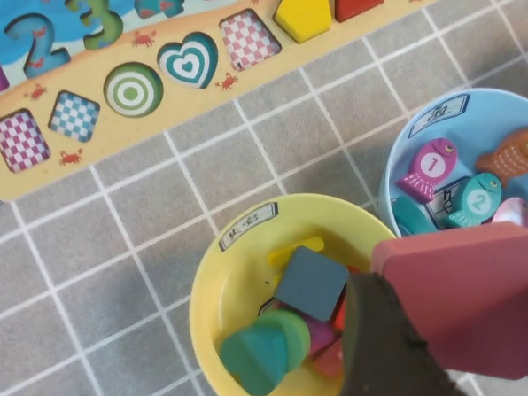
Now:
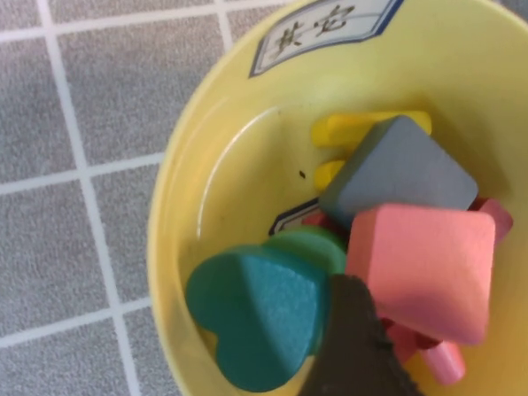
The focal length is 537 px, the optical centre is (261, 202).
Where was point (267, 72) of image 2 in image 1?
[230, 246]
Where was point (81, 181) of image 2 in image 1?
[161, 316]
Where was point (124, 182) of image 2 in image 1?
[182, 311]
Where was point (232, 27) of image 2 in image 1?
[215, 221]
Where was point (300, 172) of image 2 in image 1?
[265, 281]
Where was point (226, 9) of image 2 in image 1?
[210, 214]
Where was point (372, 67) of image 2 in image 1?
[283, 225]
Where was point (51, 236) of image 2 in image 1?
[154, 346]
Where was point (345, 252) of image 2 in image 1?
[287, 320]
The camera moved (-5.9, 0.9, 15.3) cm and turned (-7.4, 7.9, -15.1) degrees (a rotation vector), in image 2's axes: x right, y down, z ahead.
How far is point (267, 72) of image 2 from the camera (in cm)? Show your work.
Same point in image 1: (230, 246)
Lens distortion: small
Corrected for the turn = (230, 246) rotated by (7.4, -7.9, 15.1) degrees = (154, 158)
Disparity in x = 154 - 267 = -113 px
Pixels from centre = 154 - 261 = -107 px
Depth = (focal length * move right - pixels from centre * move ahead) / disparity = (537 * (-5.9) - (-107) * 15.3) / (-113) = (-3168.3 - (-1637.1)) / (-113) = -1531.2 / (-113) = 13.6 cm
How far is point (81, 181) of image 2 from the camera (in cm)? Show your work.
Same point in image 1: (161, 316)
Lens distortion: small
Corrected for the turn = (161, 316) rotated by (7.4, -7.9, 15.1) degrees = (67, 208)
Disparity in y = 208 - 181 = 27 px
Pixels from centre = 208 - 202 = 6 px
Depth = (focal length * move down - pixels from centre * move ahead) / disparity = (537 * 0.9 - 6 * 15.3) / 27 = (483.3 - 91.8) / 27 = 391.5 / 27 = 14.5 cm
